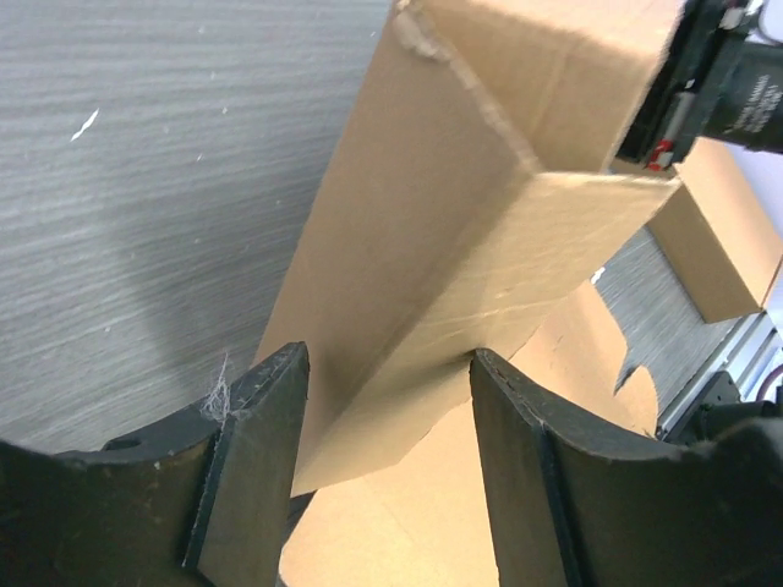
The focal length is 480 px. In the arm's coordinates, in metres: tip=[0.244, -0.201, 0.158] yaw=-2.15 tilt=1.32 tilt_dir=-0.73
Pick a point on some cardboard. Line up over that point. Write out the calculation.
Cardboard: pixel (447, 237)
Spot straight below the gripper: (385, 350)
Offset right in the image ~ -0.018 m (measured parallel to the ground, though from here the point appears right of the landing spot)
Offset up in the image ~ 0.009 m
Image right, in the arm's axes = (cos(yaw), sin(yaw)) = (cos(-2.15), sin(-2.15)) = (-0.547, -0.837)
Image up, in the arm's axes = (-sin(yaw), cos(yaw)) = (0.837, -0.547)
Move = offset right * image right + offset up * image up = -0.018 * (-0.547, -0.837) + 0.009 * (0.837, -0.547) = (0.017, 0.010) m
Target = tip + move = (0.244, -0.201) + (0.017, 0.010) = (0.261, -0.191) m
Length of the move = sqrt(0.017**2 + 0.010**2) = 0.01972 m
Lined up to begin with (within 0.02 m)? 0.01972 < 0.02, so yes
